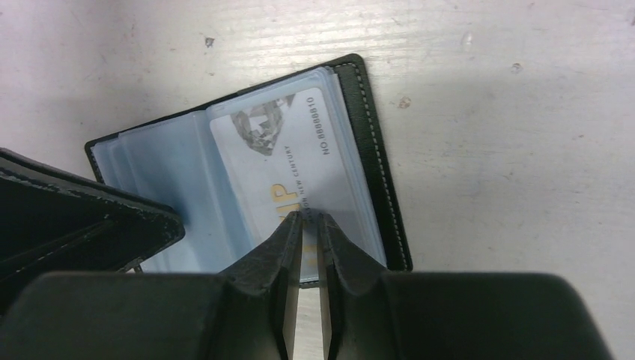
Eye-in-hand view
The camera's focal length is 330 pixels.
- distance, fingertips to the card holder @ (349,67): 0.068 m.
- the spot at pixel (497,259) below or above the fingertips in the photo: Below.
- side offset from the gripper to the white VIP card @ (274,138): 0.015 m left.
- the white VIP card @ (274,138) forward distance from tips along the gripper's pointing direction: 0.025 m.
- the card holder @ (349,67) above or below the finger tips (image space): Above.
